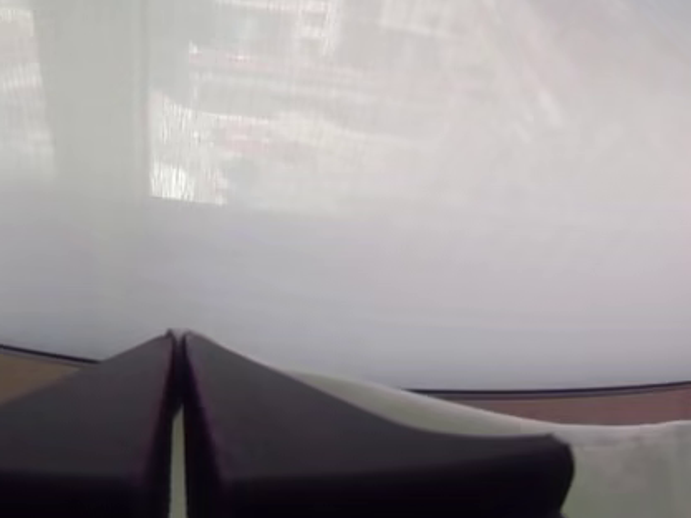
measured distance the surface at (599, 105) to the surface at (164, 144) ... 36 centimeters
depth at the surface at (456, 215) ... 51 centimeters
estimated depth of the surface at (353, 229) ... 51 centimeters
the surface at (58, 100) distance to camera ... 38 centimeters
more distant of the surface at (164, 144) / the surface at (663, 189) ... The surface at (663, 189)
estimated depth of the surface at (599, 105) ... 44 centimeters
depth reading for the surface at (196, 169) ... 45 centimeters
